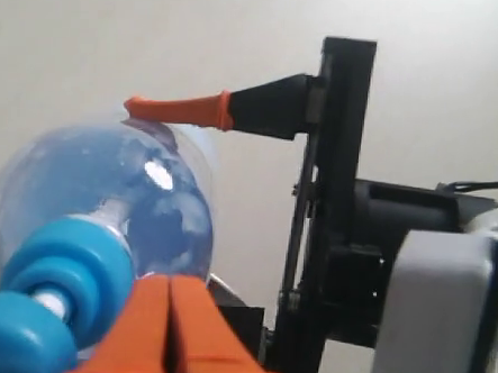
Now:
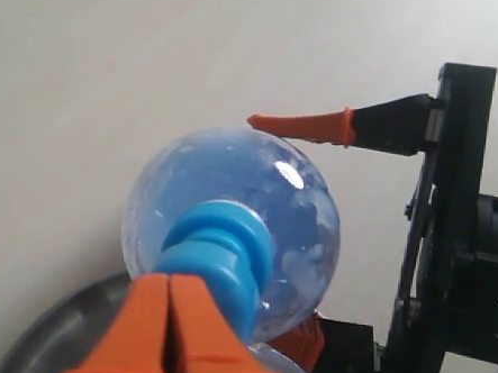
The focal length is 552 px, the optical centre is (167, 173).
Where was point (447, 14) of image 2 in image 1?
out of view
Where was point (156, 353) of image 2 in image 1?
on the gripper
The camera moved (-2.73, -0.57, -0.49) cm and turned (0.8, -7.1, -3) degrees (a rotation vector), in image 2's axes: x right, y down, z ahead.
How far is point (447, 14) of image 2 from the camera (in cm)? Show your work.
In image 1: out of view, so can't triangulate
Depth ≈ 45.2 cm
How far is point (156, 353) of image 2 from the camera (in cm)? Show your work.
In image 1: it moves with the camera, so can't triangulate
Depth ≈ 8.6 cm
